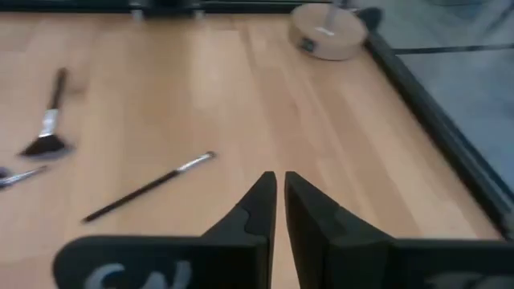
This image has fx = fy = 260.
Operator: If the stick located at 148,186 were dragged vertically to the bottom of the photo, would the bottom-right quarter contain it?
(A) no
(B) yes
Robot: (A)
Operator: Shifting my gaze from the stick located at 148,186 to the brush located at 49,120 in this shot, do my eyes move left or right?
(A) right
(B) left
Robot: (B)
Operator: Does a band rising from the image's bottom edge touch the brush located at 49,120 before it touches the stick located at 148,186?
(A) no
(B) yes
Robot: (A)
